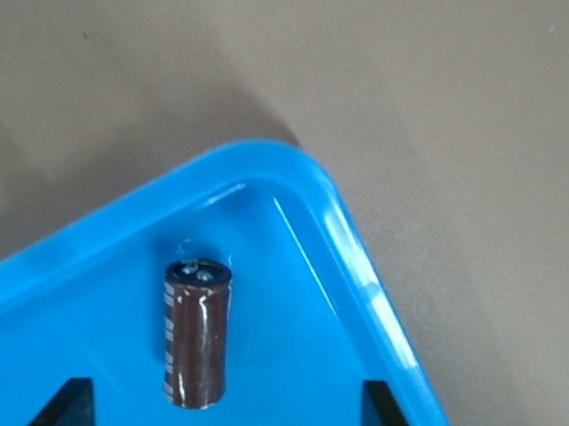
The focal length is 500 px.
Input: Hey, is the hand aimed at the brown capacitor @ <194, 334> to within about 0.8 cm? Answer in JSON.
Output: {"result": false}
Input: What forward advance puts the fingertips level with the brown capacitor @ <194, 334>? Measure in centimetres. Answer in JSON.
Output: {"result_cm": 4.8}
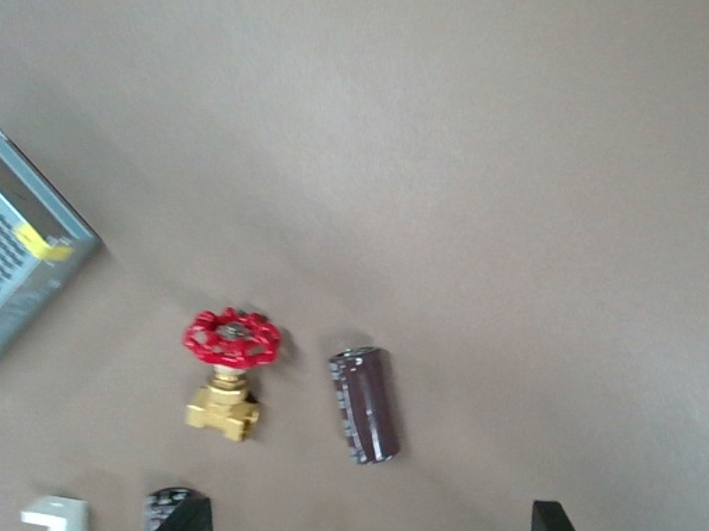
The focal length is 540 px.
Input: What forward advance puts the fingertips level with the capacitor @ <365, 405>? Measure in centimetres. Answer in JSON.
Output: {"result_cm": 13.7}
